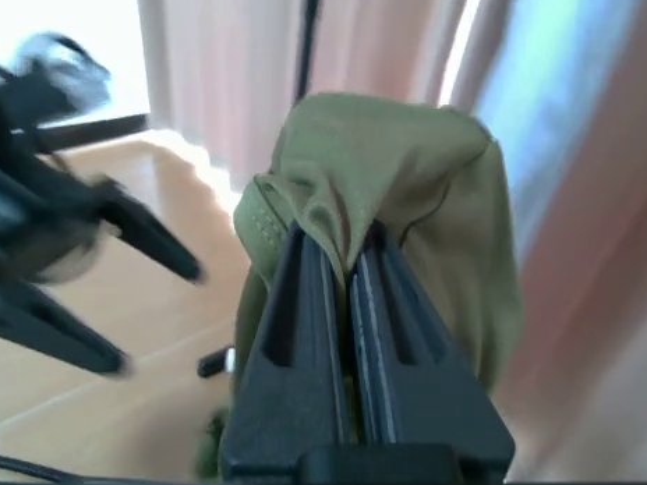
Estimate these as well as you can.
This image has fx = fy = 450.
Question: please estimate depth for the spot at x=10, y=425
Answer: Looks like 0.922 m.

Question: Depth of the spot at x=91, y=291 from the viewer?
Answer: That's 1.201 m.

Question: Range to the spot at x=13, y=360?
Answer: Around 1.035 m.

